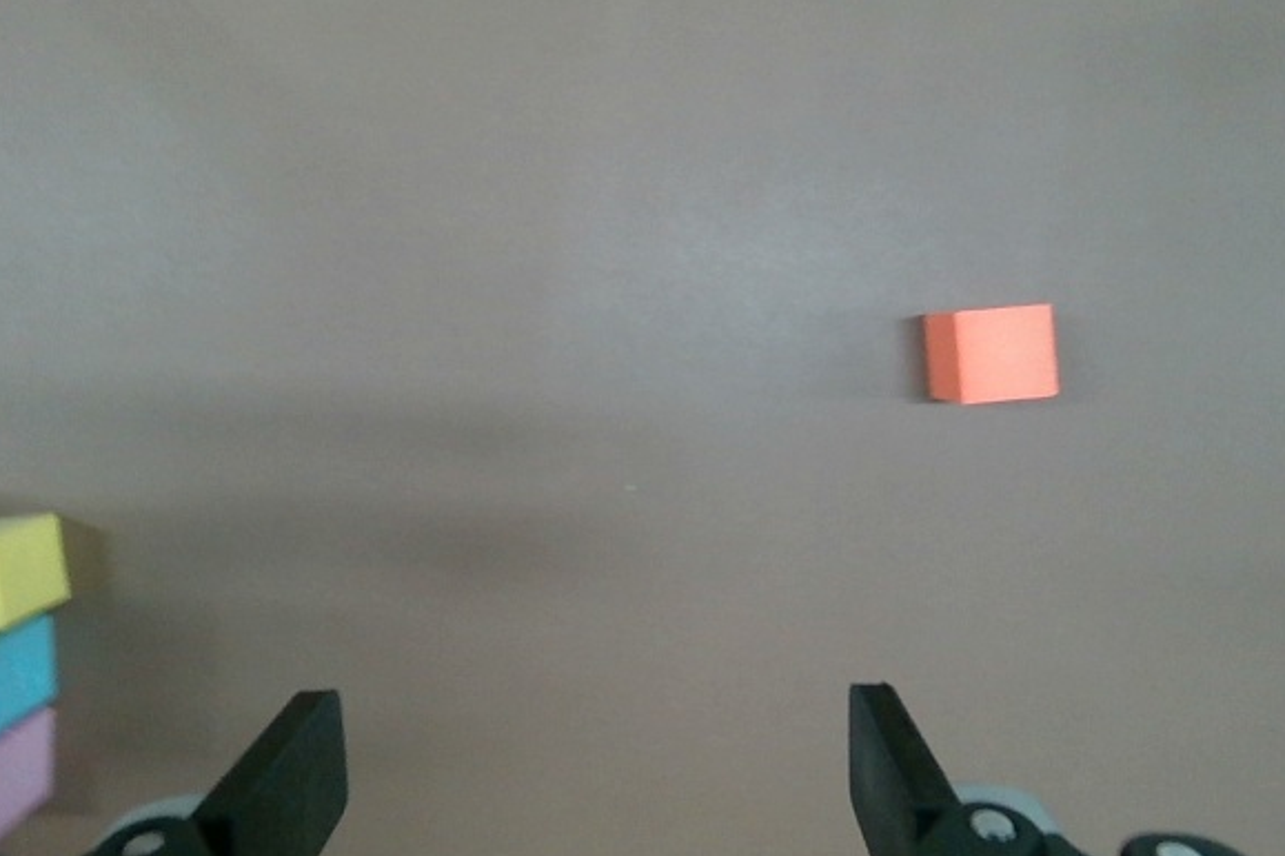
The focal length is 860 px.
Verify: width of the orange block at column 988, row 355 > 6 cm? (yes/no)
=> yes
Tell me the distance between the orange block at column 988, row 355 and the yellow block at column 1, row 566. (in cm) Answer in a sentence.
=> Taking depth into account, the orange block at column 988, row 355 and the yellow block at column 1, row 566 are 63 cm apart.
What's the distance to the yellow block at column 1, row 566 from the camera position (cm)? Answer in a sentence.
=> Looking through the camera, the yellow block at column 1, row 566 is about 53 cm away.
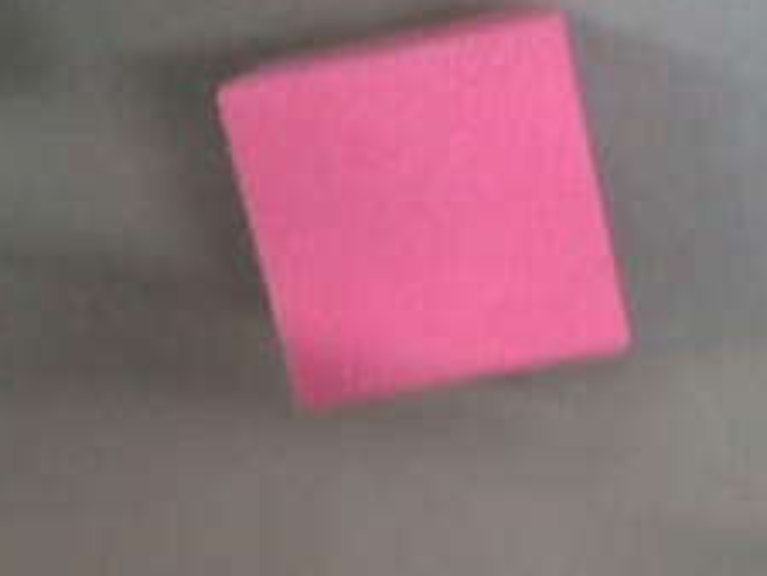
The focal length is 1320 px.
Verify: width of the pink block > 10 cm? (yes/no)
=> no
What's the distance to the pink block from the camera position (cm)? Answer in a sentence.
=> Looking through the camera, the pink block is about 22 cm away.
